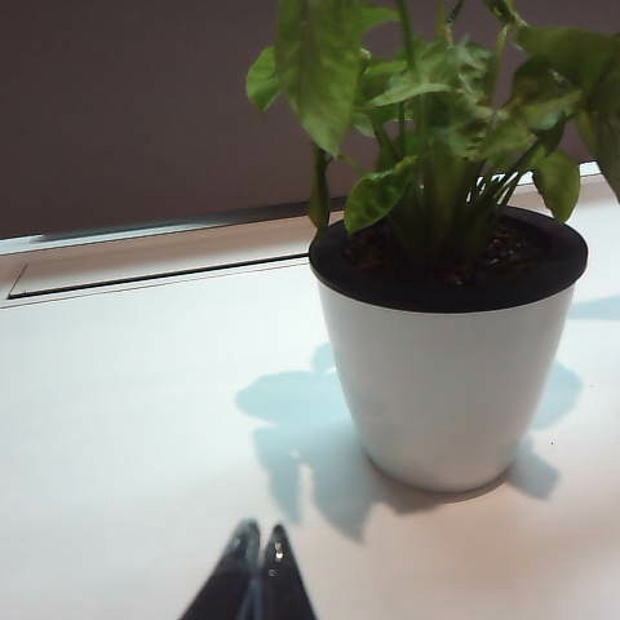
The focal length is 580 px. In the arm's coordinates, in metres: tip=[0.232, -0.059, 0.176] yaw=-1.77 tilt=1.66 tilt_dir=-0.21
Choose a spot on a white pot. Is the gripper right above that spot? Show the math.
White pot: at (447, 375)
Spot straight below the gripper: below the picture
Error right in the picture ≈ 0.059 m
Error up in the picture ≈ 0.154 m
Picture right, in the arm's axes = (cos(yaw), sin(yaw)) = (cos(-1.77), sin(-1.77)) = (-0.198, -0.980)
Picture up, in the arm's axes = (-sin(yaw), cos(yaw)) = (0.980, -0.198)
Move = error right · picture right + error up · picture up = 0.059 · (-0.198, -0.980) + 0.154 · (0.980, -0.198) = (0.139, -0.088) m
New position = tip + move = (0.232, -0.059) + (0.139, -0.088) = (0.371, -0.147) m
Length of the move = √(0.139² + (-0.088)²) = 0.165 m
Lined up (within 0.02 m)? 0.165 ≥ 0.02, so no
